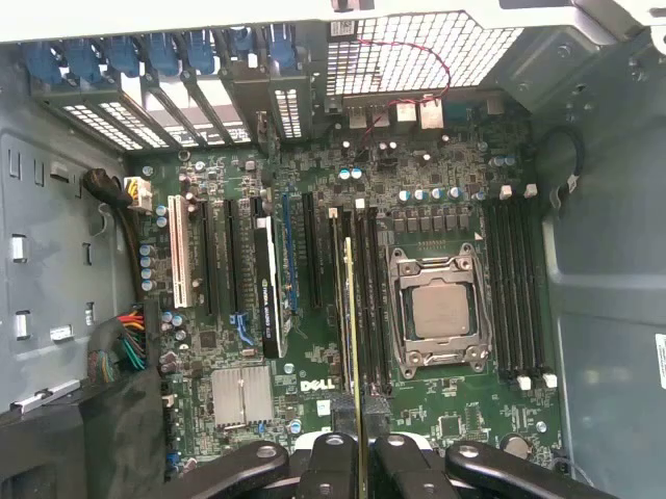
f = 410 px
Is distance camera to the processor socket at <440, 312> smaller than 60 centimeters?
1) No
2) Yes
2)
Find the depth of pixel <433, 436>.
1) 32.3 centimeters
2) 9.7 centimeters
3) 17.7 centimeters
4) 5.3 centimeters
1)
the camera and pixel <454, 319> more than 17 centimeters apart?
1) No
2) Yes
2)
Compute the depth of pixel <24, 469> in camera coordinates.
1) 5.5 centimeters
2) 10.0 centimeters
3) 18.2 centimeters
3)
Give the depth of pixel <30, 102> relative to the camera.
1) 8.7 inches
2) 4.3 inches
1)
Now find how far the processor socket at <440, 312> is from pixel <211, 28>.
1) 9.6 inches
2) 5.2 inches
1)
